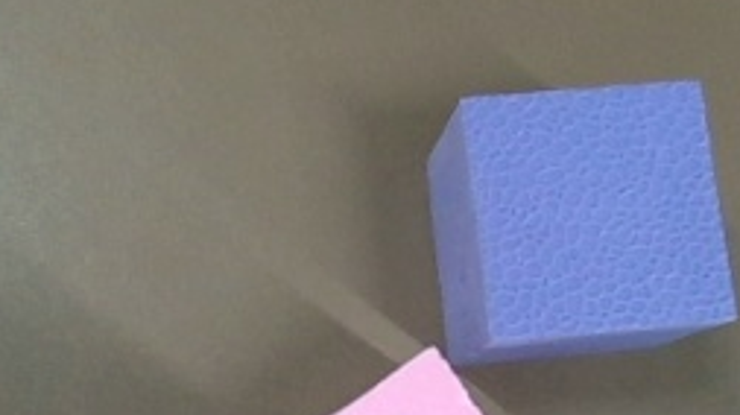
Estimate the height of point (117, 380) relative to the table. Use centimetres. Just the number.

0.0

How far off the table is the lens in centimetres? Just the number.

32.0

